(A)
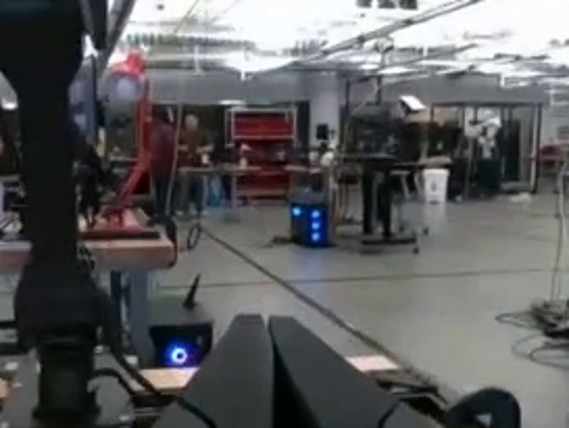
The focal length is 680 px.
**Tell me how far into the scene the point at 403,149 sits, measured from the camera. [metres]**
5.84 m

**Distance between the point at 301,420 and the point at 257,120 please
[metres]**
5.76 m

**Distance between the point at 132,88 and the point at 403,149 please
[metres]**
4.03 m

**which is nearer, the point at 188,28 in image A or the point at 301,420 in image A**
the point at 301,420 in image A

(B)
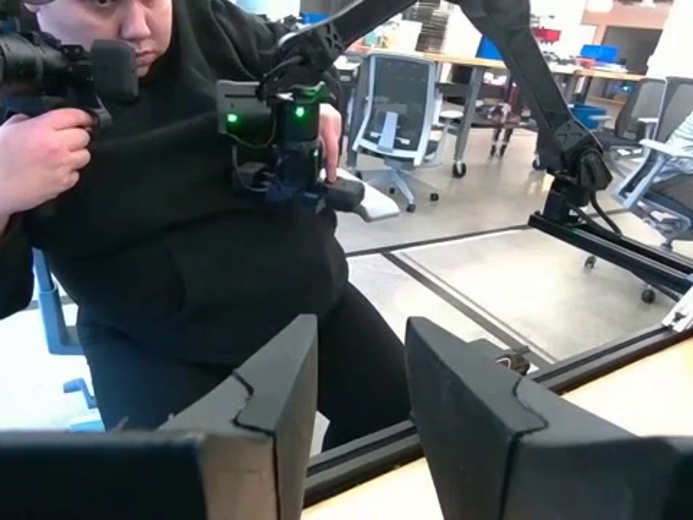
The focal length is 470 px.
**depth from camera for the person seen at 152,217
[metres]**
0.43 m

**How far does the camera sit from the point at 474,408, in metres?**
0.07 m

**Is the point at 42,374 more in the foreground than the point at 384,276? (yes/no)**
yes

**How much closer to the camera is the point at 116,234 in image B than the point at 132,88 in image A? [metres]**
1.66 m

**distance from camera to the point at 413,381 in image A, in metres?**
0.74 m

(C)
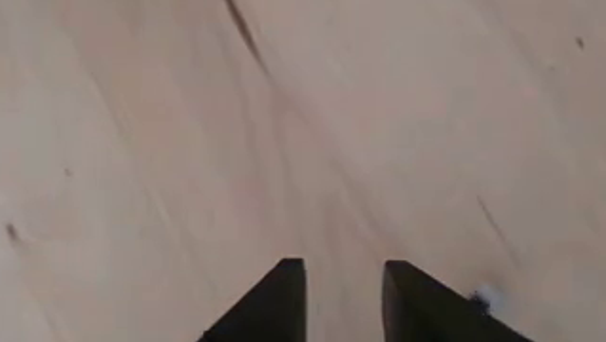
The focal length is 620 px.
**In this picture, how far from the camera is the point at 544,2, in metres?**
0.14 m

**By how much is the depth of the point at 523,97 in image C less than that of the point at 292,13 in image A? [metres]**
5.34 m

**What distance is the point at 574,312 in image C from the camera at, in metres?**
0.14 m

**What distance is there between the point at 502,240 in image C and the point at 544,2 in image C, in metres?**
0.06 m

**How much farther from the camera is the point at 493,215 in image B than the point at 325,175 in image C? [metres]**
3.31 m

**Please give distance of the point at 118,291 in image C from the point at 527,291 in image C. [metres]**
0.10 m

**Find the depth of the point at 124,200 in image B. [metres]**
0.42 m

